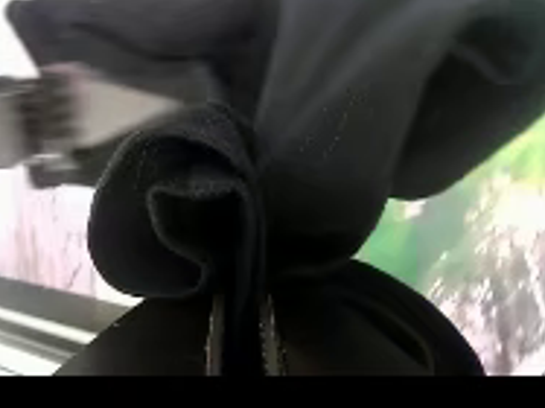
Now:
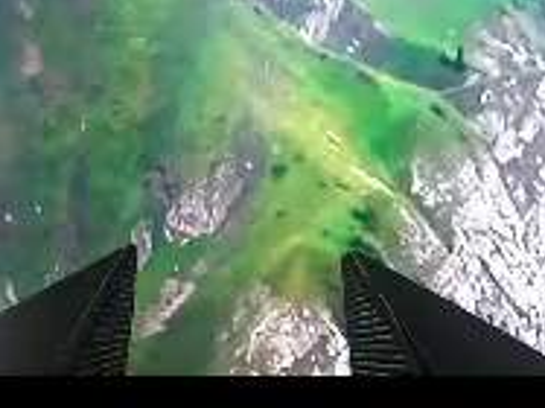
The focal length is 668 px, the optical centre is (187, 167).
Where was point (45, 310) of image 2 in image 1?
on the gripper
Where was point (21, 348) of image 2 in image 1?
on the gripper
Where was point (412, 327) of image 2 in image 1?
on the gripper
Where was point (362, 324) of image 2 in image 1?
on the gripper
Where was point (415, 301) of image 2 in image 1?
on the gripper
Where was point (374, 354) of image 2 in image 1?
on the gripper
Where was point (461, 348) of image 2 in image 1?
on the gripper
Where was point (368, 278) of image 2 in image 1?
on the gripper
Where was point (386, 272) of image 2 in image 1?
on the gripper
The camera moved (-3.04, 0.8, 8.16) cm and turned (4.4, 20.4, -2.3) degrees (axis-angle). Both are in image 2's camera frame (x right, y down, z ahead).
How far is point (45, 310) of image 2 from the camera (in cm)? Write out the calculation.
Same point in image 1: it moves with the camera, so can't triangulate
Estimated depth ~ 12.2 cm
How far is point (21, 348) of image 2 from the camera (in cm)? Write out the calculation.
Same point in image 1: it moves with the camera, so can't triangulate
Estimated depth ~ 10.6 cm
